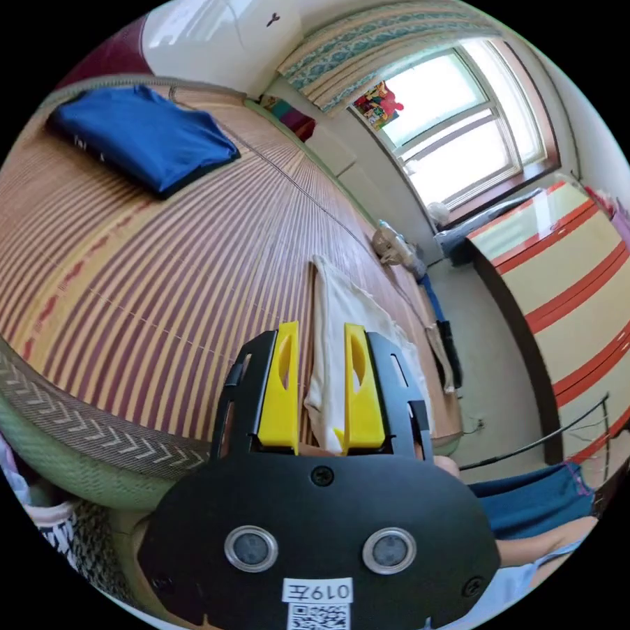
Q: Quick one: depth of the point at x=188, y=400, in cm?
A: approx. 22.7 cm
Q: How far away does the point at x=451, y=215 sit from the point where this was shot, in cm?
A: approx. 306.8 cm
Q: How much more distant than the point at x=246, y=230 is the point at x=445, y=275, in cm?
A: approx. 293.4 cm
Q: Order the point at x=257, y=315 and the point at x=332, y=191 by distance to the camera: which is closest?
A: the point at x=257, y=315
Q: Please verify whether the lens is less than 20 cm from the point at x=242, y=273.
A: nope
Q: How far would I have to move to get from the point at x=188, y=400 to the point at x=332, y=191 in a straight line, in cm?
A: approx. 197.1 cm
